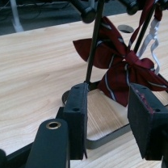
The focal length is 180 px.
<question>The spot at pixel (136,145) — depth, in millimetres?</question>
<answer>265 millimetres</answer>
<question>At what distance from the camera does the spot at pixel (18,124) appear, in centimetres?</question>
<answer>27.5 centimetres</answer>
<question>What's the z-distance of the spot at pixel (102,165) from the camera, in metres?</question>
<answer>0.241 metres</answer>
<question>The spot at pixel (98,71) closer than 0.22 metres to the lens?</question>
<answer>no</answer>
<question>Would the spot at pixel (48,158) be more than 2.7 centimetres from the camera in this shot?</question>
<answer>yes</answer>
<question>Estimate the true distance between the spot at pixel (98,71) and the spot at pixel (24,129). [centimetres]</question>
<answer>18.7 centimetres</answer>
